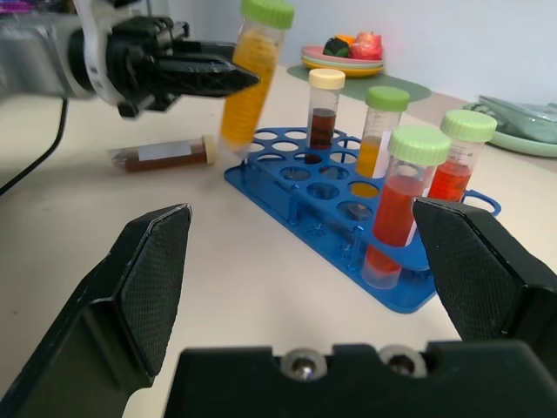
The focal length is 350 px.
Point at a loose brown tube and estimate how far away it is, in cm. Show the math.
Position in the image: (166, 154)
Endpoints: (114, 160), (214, 149)
Apparent size = √((214 - 114)² + (160 - 149)²) = 101 px
Physical size ≈ 10.8 cm
Depth = focal length · physical size / apparent size = 350 · 10.8 / 101 = 37.4 cm
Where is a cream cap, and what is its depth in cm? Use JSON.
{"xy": [327, 79], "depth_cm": 31.2}
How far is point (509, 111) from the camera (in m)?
0.484
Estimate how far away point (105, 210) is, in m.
0.321
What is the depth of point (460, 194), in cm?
25.8
